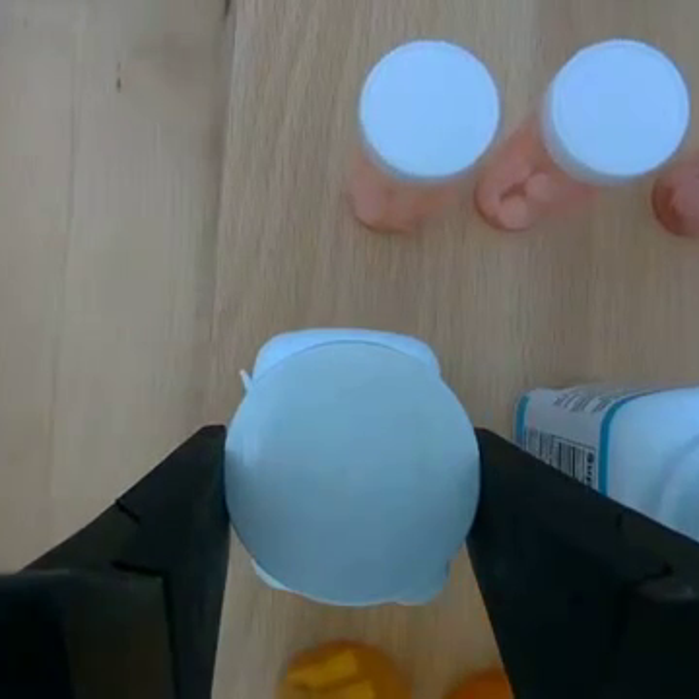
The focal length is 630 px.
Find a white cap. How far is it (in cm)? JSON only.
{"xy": [428, 94], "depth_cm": 11.9}
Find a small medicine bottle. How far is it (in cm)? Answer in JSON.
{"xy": [604, 129], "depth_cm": 11.8}
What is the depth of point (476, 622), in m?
0.180
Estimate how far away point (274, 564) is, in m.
0.094
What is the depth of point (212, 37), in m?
0.226
